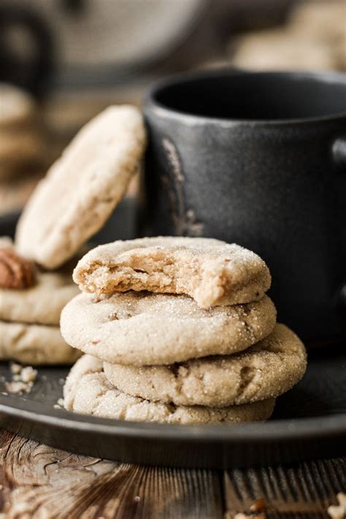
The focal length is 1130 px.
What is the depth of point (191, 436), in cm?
32.4
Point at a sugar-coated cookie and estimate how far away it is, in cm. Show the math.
Position in the image: (161, 327)
Endpoints: (62, 327), (274, 325)
Size in pixels = √((274 − 62)² + (327 − 325)²) = 212 px
True size ≈ 6.5 cm
Depth = focal length × true size ÷ size in pixels = 1130 × 6.5 ÷ 212 = 34.6 cm
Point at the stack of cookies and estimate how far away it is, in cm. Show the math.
Position in the image: (177, 333)
Endpoints: (63, 316), (304, 353)
Size in pixels = √((304 − 63)² + (353 − 316)²) = 244 px
True size ≈ 7.7 cm
Depth = focal length × true size ÷ size in pixels = 1130 × 7.7 ÷ 244 = 35.7 cm
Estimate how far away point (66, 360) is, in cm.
42.9
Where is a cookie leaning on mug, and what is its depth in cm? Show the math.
Position in the image: (82, 187)
Endpoints: (31, 258), (136, 109)
Size in pixels = √((136 − 31)² + (258 − 109)²) = 182 px
True size ≈ 7.1 cm
Depth = focal length × true size ÷ size in pixels = 1130 × 7.1 ÷ 182 = 44.1 cm
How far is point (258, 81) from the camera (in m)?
0.49
